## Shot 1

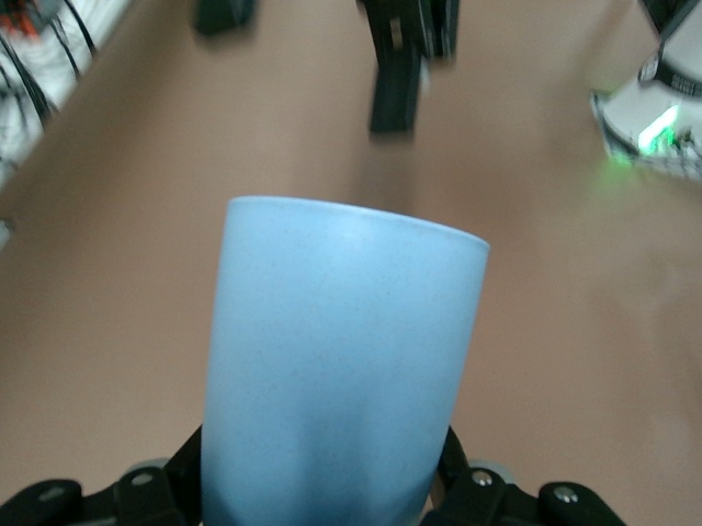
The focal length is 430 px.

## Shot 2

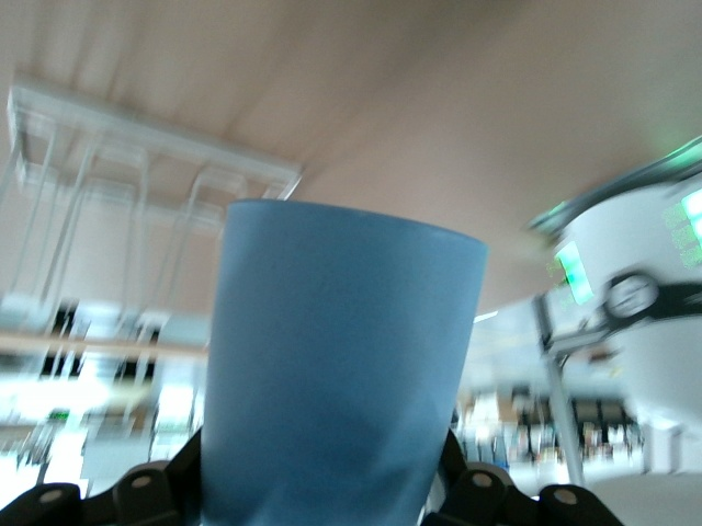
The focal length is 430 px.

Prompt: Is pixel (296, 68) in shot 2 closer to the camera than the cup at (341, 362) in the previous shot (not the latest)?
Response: No.

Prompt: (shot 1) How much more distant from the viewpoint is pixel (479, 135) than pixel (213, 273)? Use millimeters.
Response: 228 mm.

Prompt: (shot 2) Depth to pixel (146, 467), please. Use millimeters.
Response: 116 mm.

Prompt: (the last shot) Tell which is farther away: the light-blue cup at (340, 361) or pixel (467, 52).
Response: Pixel (467, 52).

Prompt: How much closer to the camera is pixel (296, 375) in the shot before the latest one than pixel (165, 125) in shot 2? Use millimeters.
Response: 247 mm.

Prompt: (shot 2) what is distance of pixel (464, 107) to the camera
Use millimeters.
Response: 338 mm.

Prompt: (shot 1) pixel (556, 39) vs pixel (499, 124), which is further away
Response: Pixel (556, 39).

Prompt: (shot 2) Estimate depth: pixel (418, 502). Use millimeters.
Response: 116 mm.

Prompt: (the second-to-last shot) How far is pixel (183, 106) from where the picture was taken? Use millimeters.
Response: 656 mm.

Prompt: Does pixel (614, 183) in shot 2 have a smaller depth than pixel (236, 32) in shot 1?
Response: No.

